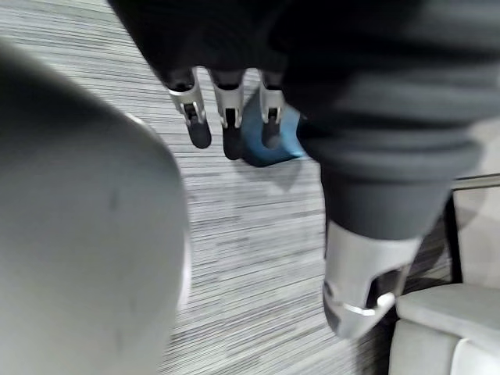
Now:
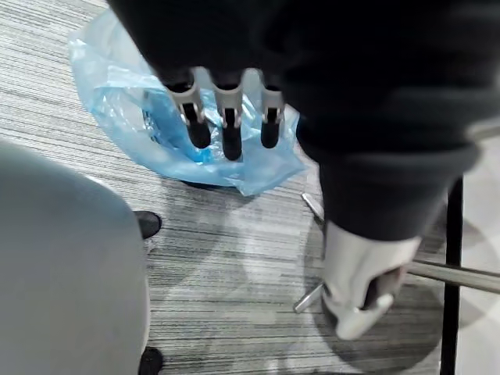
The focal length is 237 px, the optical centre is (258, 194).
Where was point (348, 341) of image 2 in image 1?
hidden
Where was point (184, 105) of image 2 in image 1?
on the gripper
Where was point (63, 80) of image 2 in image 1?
[138, 94]
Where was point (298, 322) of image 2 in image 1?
hidden
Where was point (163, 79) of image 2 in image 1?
on the gripper
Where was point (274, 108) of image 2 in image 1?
on the gripper
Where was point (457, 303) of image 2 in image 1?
[453, 211]
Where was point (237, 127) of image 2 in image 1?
on the gripper
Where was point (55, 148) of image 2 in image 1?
hidden
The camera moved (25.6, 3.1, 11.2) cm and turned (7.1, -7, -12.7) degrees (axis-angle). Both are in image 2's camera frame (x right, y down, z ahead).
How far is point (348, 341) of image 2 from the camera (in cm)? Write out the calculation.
In image 1: hidden, so can't triangulate
Depth by eye ≈ 69.1 cm
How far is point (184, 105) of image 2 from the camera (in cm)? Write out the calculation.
In image 1: it moves with the camera, so can't triangulate
Depth by eye ≈ 14.2 cm
